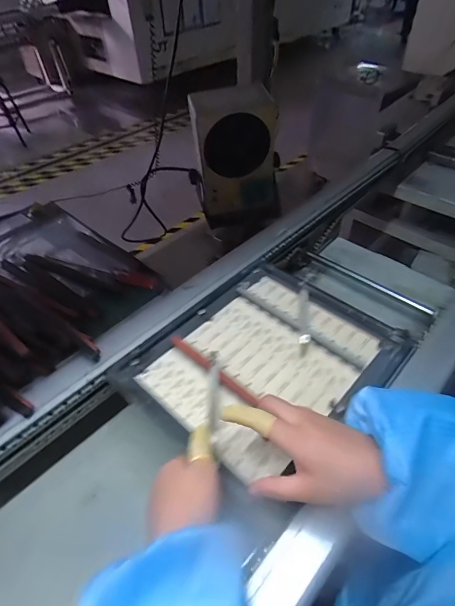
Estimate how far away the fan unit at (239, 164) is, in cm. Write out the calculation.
Edge pixels: (230, 86), (249, 220)
True size: about 26.0 cm
Size in pixels = sqrt((249 - 230)^2 + (220 - 86)^2) = 135 px
Focal length: about 370 px
Distance from the camera = focal length * true size / size in pixels = 370 * 26.0 / 135 = 71.3 cm
